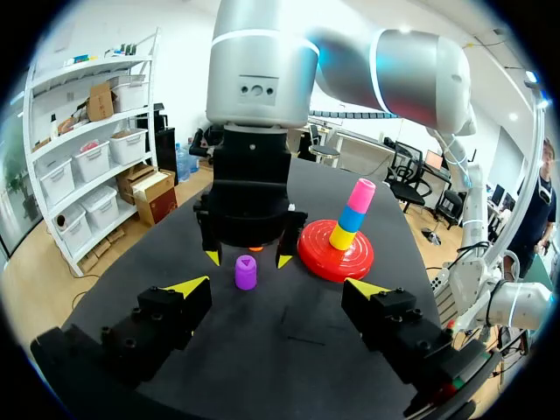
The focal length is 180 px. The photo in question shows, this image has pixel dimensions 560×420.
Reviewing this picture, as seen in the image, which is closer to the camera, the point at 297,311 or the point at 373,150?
the point at 297,311

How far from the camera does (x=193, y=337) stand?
0.700 ft

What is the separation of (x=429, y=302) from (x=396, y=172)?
244.0 centimetres

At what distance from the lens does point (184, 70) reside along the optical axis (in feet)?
5.415

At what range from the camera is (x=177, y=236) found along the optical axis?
1.268 feet

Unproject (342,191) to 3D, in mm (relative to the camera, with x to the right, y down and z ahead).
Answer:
(227, -90, 716)

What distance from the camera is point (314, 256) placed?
370mm

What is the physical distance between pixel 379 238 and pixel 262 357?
43.9 centimetres

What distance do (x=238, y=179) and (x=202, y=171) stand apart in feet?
9.024

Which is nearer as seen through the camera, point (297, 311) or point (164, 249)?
point (297, 311)

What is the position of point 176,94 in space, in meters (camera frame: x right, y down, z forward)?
(-1.488, -1.618, 1.773)

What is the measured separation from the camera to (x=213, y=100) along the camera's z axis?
0.396 ft

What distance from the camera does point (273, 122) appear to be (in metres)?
0.131

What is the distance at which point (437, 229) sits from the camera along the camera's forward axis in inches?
86.43

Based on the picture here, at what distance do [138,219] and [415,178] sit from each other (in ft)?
11.053

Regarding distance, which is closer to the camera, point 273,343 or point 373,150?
point 273,343

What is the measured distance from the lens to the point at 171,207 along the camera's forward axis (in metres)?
1.519
